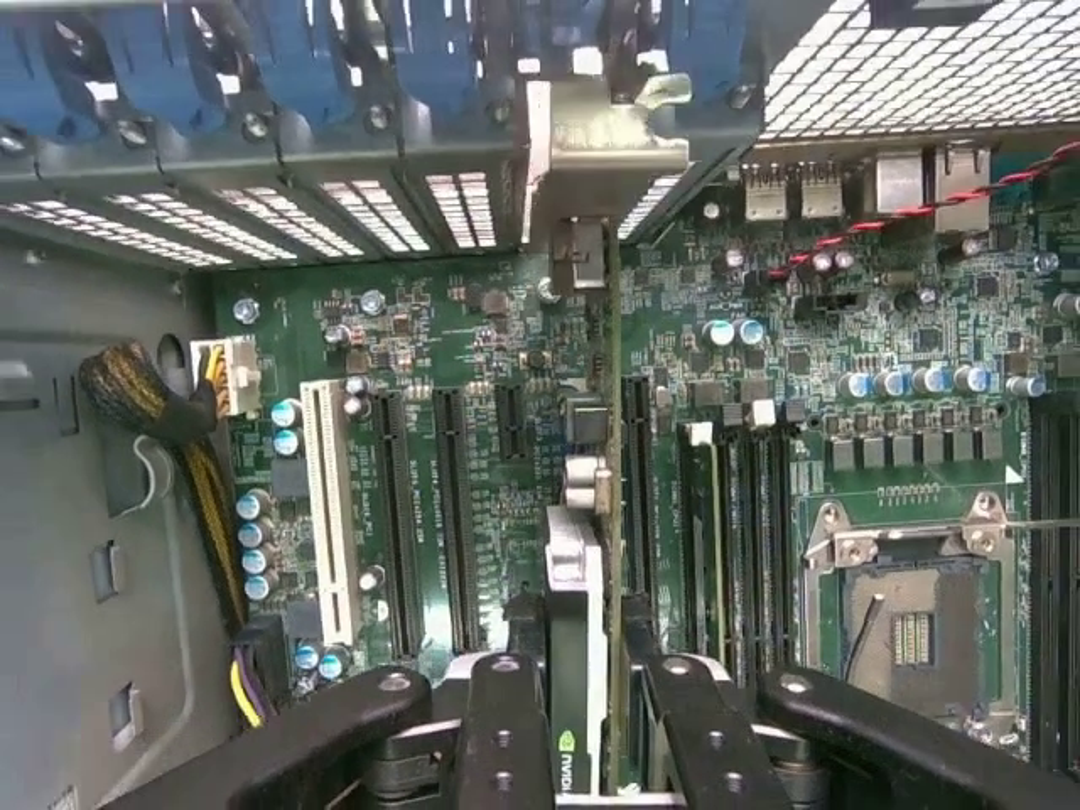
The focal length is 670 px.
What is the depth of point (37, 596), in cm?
14.4
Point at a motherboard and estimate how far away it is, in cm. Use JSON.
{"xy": [827, 417], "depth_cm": 22.9}
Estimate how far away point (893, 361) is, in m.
0.23
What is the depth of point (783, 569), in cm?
23.1
